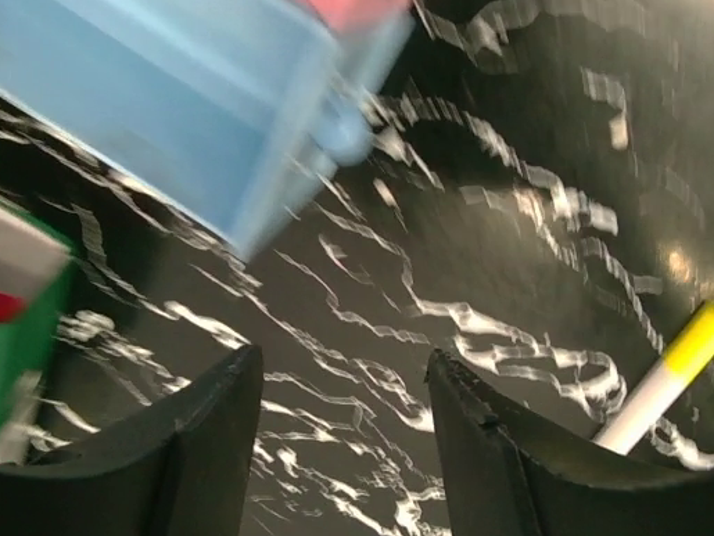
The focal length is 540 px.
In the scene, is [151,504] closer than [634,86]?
Yes

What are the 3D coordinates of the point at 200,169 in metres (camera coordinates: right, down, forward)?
(-0.055, -0.034, 0.190)

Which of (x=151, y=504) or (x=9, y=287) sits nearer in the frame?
(x=151, y=504)

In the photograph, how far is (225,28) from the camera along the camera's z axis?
0.704 feet

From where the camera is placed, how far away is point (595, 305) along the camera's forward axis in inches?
8.88

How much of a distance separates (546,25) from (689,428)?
0.184 meters

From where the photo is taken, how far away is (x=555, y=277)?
8.85 inches

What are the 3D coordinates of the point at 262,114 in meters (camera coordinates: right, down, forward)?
(-0.039, -0.063, 0.225)

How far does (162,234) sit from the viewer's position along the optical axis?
27.3 cm

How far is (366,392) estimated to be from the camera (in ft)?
0.925

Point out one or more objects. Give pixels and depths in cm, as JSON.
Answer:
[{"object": "light blue bin", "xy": [144, 75], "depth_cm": 22.4}]

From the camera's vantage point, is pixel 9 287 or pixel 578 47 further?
pixel 9 287

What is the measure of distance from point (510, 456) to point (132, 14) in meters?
0.227

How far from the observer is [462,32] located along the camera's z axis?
0.638ft

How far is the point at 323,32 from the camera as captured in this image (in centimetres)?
13.1

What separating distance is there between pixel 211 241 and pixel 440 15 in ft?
0.479

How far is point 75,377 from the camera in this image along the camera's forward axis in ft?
1.136

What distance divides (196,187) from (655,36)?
15.9 cm
